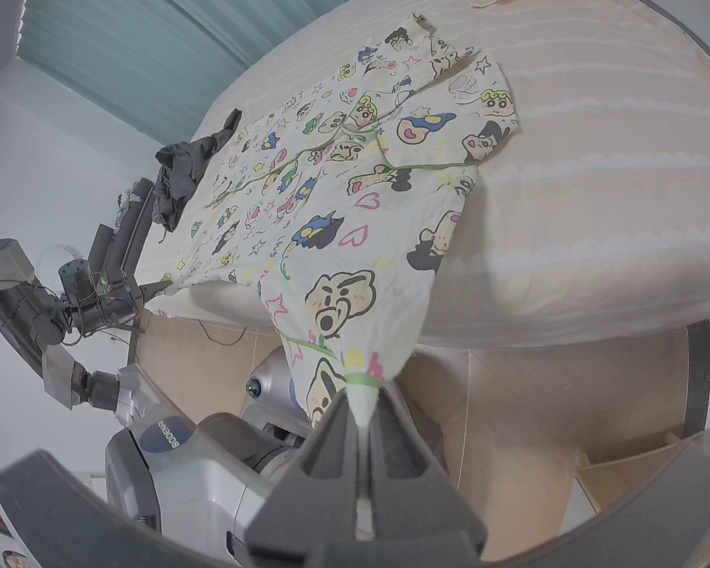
closest to lens, the point at [453, 454] or the point at [149, 274] ... point at [453, 454]
3D distance between the point at [479, 402] and the point at [431, 75] (centimetres) ... 63
the point at [327, 278] depth (centimetres) ... 13
lens-to-point at [431, 75] distance (centimetres) ... 22
depth reading for the point at [309, 267] (centimetres) ... 15
camera-to-point at [440, 120] distance (centimetres) ... 18
